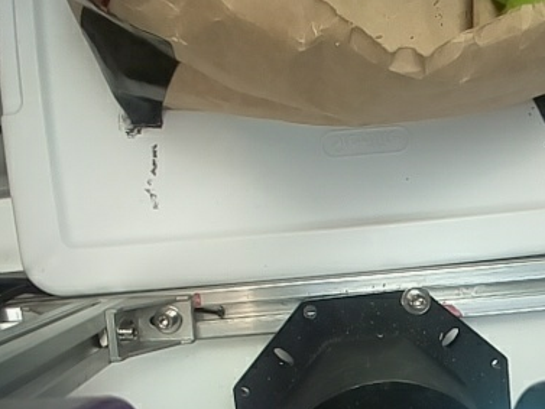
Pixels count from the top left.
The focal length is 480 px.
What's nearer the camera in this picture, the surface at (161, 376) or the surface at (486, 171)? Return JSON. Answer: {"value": "surface at (486, 171)"}
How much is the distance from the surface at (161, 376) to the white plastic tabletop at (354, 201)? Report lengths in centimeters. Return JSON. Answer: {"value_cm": 14.8}
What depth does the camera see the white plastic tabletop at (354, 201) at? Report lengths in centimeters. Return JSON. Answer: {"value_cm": 24.4}
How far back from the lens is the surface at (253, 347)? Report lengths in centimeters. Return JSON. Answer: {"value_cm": 26.0}
